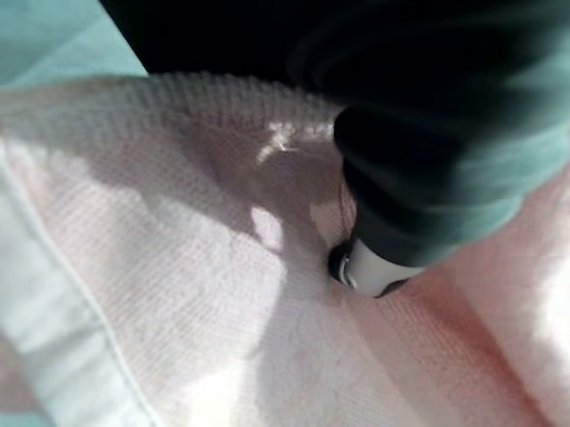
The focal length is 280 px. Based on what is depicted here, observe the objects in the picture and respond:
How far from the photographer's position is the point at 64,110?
0.122m

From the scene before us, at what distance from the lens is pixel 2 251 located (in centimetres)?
10.8

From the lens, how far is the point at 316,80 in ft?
0.187

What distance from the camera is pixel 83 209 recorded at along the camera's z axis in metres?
0.138

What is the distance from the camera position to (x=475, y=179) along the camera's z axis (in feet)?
0.227

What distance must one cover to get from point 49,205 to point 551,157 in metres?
0.182

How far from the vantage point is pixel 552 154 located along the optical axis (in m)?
0.063

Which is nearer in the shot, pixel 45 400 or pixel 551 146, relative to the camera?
pixel 551 146

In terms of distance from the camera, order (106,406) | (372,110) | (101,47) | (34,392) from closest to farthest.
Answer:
(372,110)
(34,392)
(106,406)
(101,47)

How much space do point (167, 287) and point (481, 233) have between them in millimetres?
143

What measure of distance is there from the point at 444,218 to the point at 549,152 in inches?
1.15

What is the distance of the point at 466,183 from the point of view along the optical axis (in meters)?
0.071

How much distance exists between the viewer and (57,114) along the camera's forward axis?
0.122 metres

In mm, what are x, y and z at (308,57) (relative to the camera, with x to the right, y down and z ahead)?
(3, -32, 52)

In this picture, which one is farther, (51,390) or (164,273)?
(164,273)

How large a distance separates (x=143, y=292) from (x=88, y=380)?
0.044 m

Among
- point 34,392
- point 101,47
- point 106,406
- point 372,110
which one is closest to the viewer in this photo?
point 372,110

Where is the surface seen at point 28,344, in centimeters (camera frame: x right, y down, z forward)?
(-9.3, 4.1, 9.8)

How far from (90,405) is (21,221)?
3.24 inches

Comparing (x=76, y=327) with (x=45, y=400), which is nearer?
(x=45, y=400)

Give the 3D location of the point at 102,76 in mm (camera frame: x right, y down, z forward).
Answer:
(-85, -68, 126)

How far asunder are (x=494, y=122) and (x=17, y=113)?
6.23 inches

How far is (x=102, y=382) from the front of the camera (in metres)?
0.121
